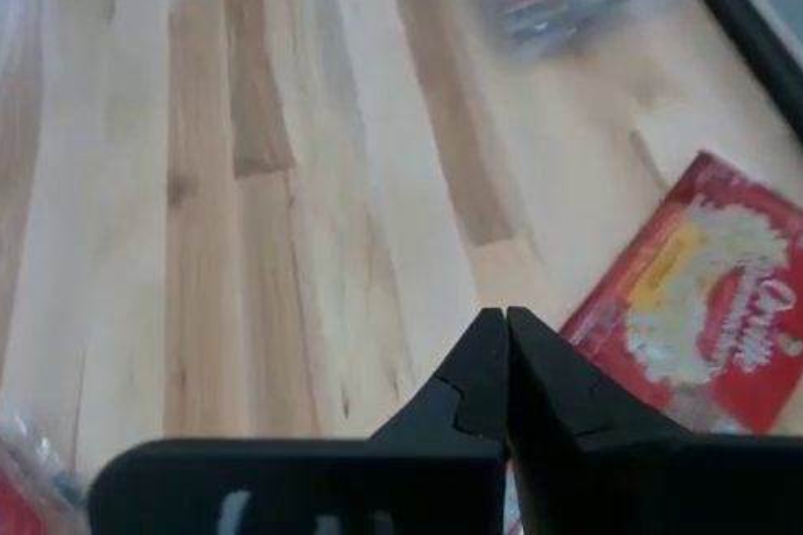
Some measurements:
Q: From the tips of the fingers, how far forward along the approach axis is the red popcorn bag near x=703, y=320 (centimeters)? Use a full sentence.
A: Measured along the approach axis, the fingertips are short of the red popcorn bag near x=703, y=320 by 15.4 cm.
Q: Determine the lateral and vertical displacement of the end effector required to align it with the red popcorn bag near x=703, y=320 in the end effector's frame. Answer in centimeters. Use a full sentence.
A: The alignment correction needed for the red popcorn bag near x=703, y=320 in gripper coordinates is 12.5 cm right and 8.2 cm down.
